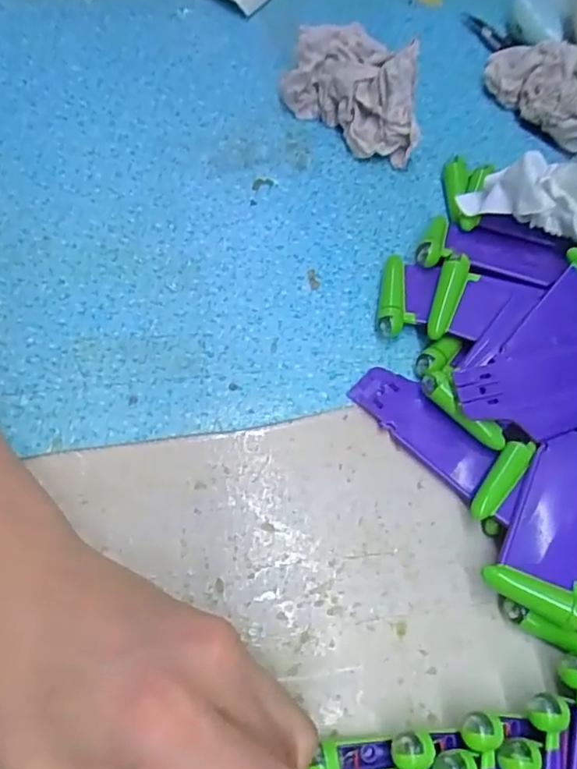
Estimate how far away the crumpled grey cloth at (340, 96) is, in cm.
31.6
